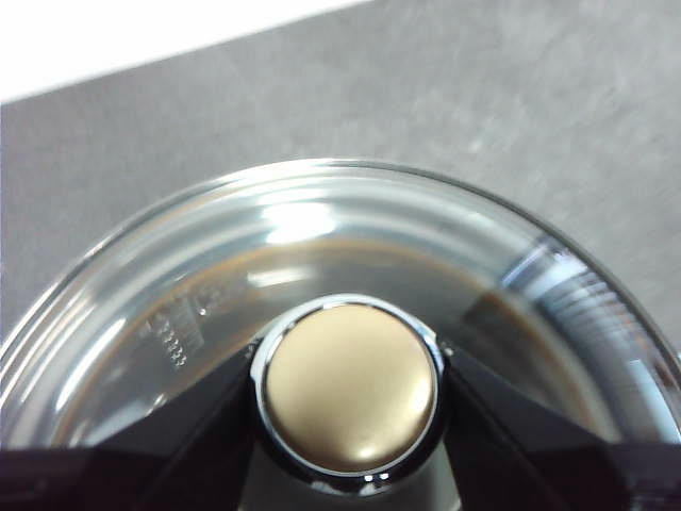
Give the 3D distance separating pixel [264, 423] and pixel [347, 454]. No need to be exact.
=> 18 millimeters
Give the 3D distance separating pixel [591, 339] and pixel [508, 172]. No need to be exact.
=> 315 millimeters
Give the 3D distance separating pixel [78, 306] and pixel [544, 438]. No need to be exact.
=> 146 millimeters
Quick one: depth of pixel [347, 454]? No need to be exact.
=> 92 millimeters
Distance of pixel [508, 172] from the lens? No need to be exact.
=> 449 millimeters
Which has the larger depth value, pixel [264, 423] or pixel [78, 306]?
=> Pixel [78, 306]
